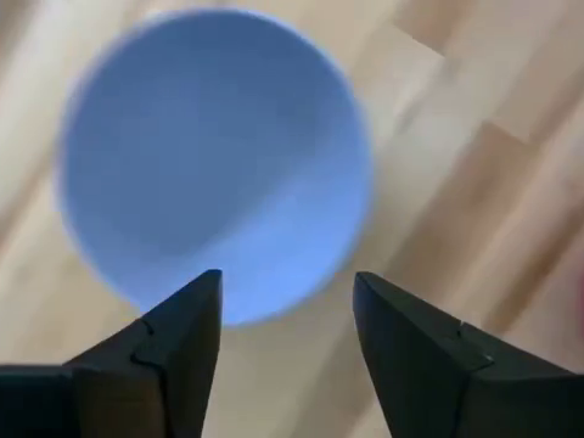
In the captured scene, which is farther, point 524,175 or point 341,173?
point 524,175

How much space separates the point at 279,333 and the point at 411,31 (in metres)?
0.214

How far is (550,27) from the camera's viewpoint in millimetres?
259

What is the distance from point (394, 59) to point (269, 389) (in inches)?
9.11

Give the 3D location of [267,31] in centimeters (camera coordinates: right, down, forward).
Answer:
(-1.2, -9.0, 18.8)

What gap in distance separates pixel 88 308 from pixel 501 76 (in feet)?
1.023

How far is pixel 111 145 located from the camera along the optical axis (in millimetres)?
205

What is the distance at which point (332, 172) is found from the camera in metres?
0.218

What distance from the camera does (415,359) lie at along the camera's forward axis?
0.074 metres

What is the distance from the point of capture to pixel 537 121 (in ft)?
0.856

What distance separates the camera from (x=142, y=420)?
0.171ft

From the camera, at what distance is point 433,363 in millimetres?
68

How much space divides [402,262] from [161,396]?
0.729 ft

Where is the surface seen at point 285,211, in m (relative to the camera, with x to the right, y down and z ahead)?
(-0.004, -0.005, 0.234)

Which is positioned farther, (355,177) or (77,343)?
(77,343)

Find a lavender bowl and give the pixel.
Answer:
(220, 164)

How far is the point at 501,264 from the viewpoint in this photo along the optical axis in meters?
0.263
